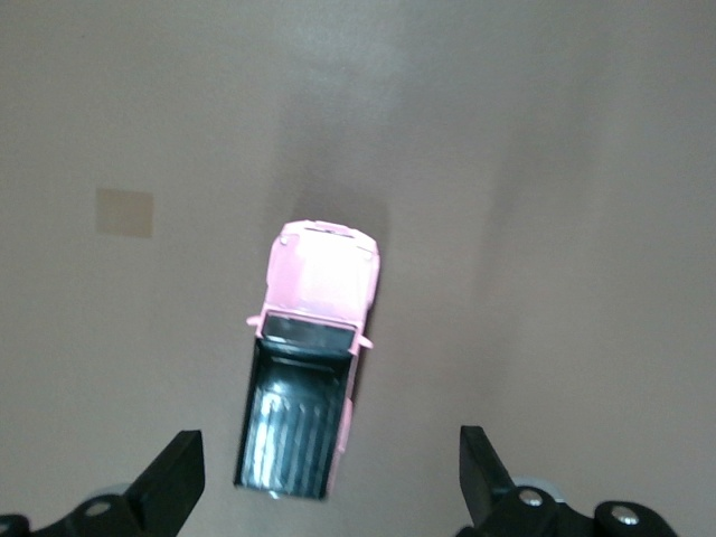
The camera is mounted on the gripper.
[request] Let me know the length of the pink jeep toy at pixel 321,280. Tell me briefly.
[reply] 12.6 cm or so.
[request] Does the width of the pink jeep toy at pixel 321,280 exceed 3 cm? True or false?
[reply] true
